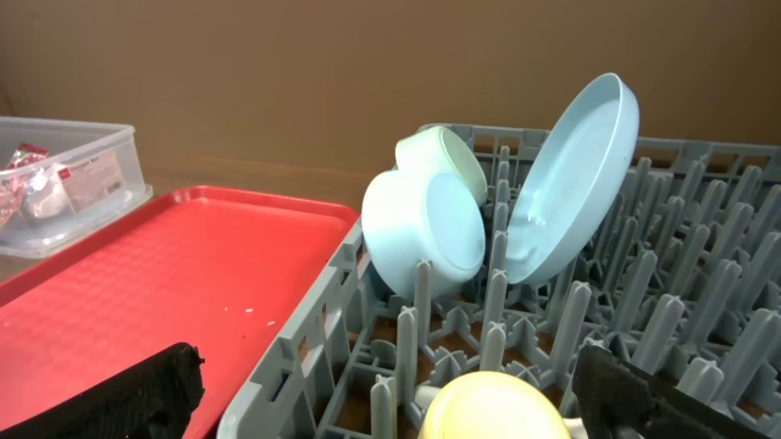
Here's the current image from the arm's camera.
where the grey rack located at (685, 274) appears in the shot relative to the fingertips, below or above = above
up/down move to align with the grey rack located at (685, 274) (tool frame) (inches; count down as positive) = +4.5
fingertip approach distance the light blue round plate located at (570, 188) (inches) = 10.8
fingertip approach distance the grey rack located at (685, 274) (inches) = 8.6
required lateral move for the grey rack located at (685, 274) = right
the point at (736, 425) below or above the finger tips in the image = below
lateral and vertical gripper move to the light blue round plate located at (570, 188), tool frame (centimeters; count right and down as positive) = [+16.9, +5.5]
